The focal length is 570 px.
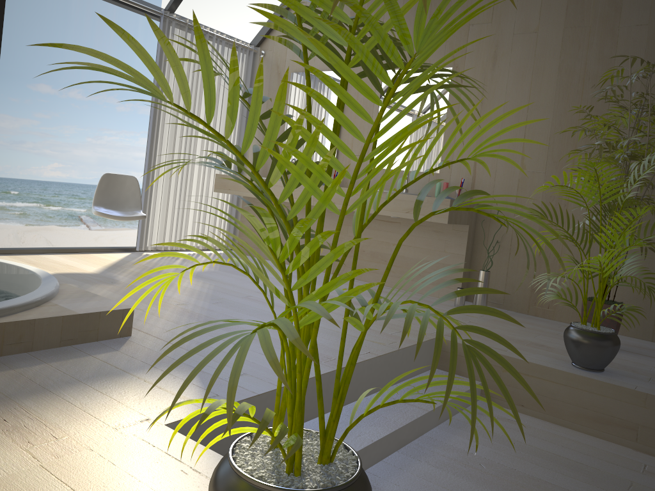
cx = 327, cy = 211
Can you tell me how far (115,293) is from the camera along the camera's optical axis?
327 centimetres

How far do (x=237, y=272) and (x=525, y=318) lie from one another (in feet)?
7.26

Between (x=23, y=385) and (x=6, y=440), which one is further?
(x=23, y=385)

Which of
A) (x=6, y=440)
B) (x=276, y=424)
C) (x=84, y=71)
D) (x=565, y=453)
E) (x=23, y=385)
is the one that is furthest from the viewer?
(x=84, y=71)

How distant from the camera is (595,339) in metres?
2.70

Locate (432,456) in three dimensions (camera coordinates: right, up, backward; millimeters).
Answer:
(412, -966, -2228)

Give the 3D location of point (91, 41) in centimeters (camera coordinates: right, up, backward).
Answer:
(-589, 424, -1415)

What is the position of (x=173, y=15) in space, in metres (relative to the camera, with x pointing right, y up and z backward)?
(-1.33, 1.70, -4.91)

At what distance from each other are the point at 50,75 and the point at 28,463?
14.3 meters

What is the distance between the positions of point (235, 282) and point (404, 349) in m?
1.65

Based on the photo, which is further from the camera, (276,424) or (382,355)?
(382,355)

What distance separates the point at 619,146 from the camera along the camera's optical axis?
334cm

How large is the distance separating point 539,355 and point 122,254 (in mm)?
3376

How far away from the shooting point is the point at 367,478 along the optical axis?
1.04 m

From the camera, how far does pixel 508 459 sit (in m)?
2.28

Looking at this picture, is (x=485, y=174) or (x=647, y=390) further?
(x=485, y=174)

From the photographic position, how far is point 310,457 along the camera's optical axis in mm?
1046

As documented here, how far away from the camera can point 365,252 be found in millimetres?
4844

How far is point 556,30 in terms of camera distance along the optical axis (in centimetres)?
412

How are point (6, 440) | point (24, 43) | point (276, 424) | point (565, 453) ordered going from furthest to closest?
point (24, 43) → point (565, 453) → point (6, 440) → point (276, 424)

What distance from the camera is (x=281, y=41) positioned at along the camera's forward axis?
1094mm

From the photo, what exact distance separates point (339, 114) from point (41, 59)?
585 inches

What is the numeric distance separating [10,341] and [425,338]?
6.43 feet
